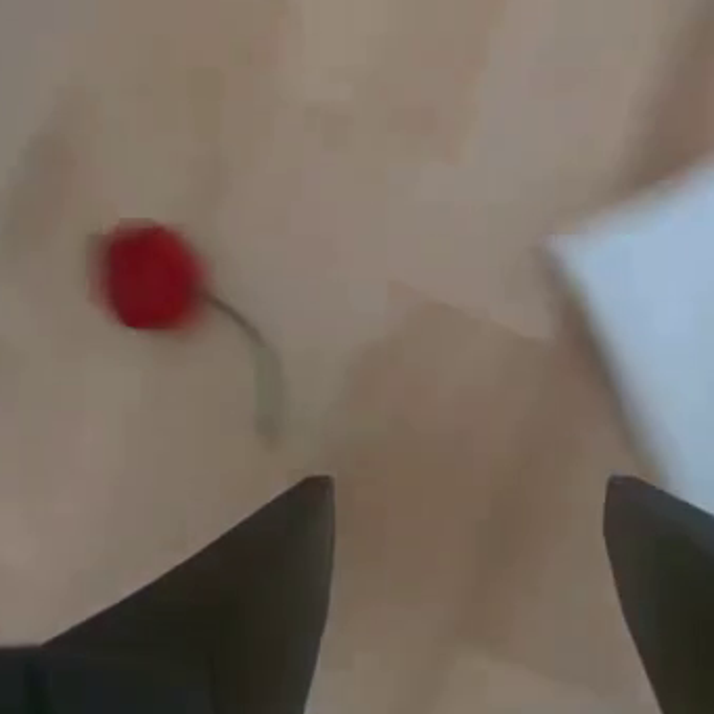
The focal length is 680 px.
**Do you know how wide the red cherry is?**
2.3 centimeters

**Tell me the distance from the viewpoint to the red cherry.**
15.8 centimeters

